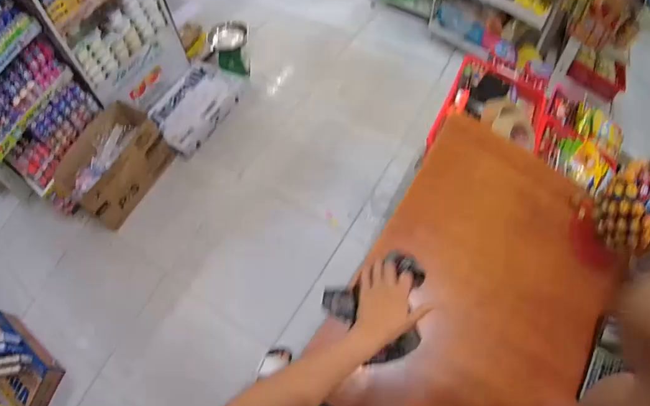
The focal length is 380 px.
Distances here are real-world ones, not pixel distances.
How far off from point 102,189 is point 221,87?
695 mm

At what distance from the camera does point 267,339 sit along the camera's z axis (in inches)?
50.33

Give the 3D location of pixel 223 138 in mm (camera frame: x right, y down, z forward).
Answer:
(-442, -286, 1622)

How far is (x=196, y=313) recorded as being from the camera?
130.5cm

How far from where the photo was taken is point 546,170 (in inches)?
26.10

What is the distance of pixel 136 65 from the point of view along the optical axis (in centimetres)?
140.1

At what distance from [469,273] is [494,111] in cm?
42.2

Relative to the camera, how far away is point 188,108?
1.54 m

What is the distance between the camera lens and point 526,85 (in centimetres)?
91.6

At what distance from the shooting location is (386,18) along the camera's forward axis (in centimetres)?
196.9

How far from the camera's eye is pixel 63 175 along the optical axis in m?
1.32

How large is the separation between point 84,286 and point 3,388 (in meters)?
0.59

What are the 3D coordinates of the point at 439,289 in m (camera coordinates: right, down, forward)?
(0.179, 0.132, 0.565)

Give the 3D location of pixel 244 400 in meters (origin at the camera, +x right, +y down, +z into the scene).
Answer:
(-0.083, 0.210, 0.362)

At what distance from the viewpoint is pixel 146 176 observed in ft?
4.84
